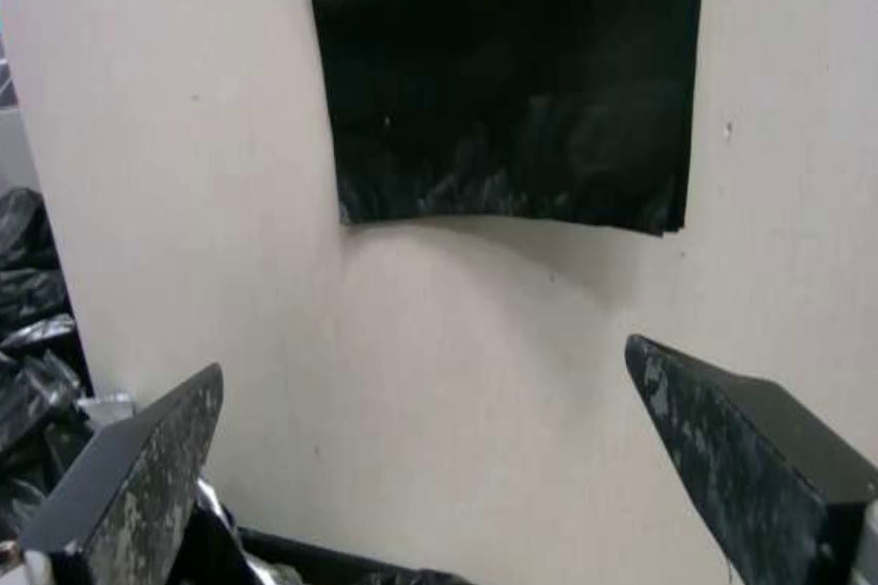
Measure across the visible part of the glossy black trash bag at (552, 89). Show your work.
True size ≈ 29.6 cm
Opposite edges: (326, 89), (693, 89)
Size in the image = 693 - 326 = 367 px
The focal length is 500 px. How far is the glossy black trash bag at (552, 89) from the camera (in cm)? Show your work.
Distance = focal length × true size / size in the image = 500 × 29.6 / 367 = 40.3 cm
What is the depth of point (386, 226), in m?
0.491
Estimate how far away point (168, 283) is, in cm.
61.7
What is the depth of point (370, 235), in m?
0.501
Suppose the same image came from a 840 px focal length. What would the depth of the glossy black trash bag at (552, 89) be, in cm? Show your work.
Distance = focal length × true size / size in the image = 840 × 29.6 / 367 = 67.7 cm
